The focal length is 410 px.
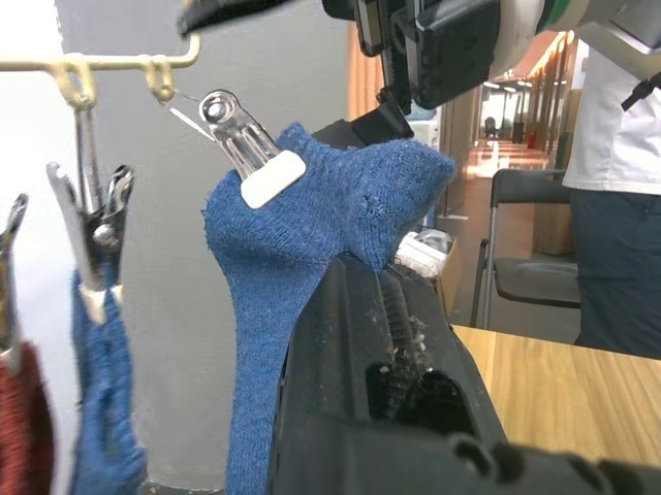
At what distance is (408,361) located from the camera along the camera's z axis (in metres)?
0.064

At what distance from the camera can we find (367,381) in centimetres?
6.0

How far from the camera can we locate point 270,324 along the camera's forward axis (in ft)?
0.395

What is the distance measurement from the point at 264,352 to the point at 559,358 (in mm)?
506

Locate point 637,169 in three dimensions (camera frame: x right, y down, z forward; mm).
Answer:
(659, -167, 857)

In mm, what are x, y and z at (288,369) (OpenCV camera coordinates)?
(-7, 20, 67)

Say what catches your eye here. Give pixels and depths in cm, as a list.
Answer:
- blue sock (300,248): 11.6 cm

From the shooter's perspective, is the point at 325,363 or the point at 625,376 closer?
the point at 325,363

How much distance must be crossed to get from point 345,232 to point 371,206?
0.012m

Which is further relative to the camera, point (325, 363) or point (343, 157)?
point (343, 157)

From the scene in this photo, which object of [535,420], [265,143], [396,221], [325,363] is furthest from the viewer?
[535,420]

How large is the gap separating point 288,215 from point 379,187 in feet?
0.119

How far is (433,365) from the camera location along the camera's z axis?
0.210 ft

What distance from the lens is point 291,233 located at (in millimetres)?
117

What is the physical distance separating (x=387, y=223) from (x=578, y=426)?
1.428ft

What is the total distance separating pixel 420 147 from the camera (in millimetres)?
94

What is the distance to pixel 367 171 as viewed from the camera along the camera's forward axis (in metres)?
0.097

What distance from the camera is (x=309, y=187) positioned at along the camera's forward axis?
0.117m
